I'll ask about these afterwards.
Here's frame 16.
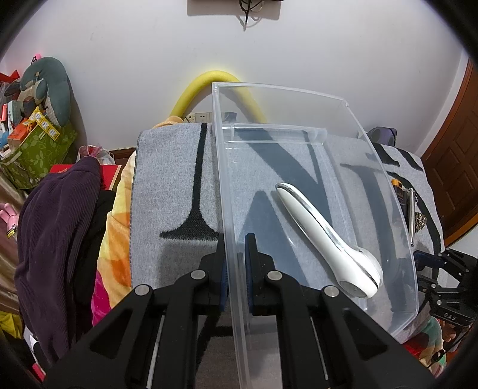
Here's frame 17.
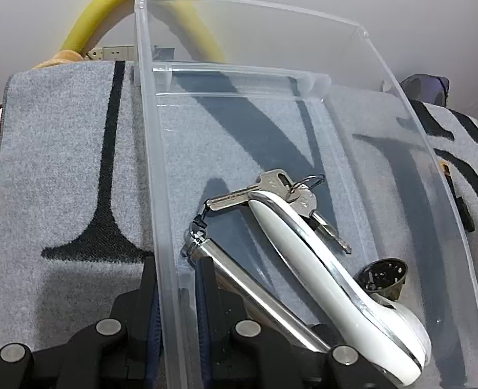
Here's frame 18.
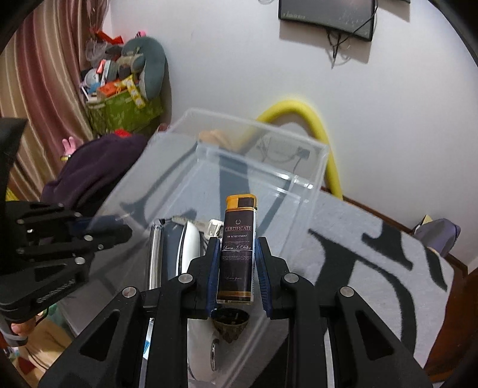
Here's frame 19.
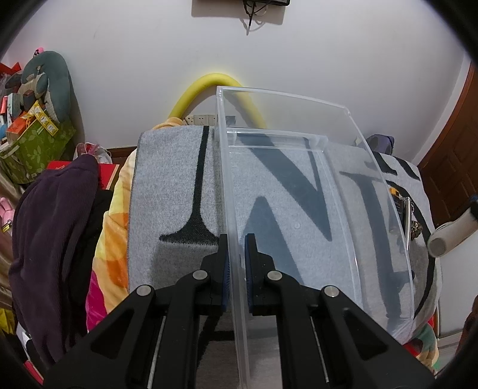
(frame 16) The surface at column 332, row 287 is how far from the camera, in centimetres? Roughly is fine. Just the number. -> 7
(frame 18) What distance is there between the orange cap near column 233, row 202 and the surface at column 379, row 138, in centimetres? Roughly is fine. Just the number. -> 94
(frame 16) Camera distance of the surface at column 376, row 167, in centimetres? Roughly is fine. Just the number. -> 15
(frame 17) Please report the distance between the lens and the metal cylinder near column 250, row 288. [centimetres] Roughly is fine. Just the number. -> 15
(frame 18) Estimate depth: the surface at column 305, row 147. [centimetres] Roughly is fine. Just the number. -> 16
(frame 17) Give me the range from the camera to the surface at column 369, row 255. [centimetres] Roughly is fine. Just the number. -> 20
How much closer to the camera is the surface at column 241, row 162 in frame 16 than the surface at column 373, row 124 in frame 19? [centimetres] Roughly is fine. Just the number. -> 85
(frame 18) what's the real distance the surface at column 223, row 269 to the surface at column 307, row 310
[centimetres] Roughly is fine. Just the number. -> 6
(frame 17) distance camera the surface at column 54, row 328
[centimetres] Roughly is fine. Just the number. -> 13
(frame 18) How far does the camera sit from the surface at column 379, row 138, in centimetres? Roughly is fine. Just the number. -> 67
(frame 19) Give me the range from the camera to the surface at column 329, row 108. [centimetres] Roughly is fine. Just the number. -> 18
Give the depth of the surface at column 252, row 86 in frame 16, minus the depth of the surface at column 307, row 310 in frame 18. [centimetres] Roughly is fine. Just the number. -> 11
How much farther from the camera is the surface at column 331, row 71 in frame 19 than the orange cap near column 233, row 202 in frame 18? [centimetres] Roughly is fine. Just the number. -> 62
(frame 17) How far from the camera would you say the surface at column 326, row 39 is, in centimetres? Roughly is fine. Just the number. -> 20
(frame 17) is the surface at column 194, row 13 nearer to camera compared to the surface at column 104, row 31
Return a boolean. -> True
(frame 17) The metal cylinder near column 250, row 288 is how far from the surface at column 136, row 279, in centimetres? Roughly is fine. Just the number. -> 6
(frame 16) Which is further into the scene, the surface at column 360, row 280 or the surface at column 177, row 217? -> surface at column 177, row 217
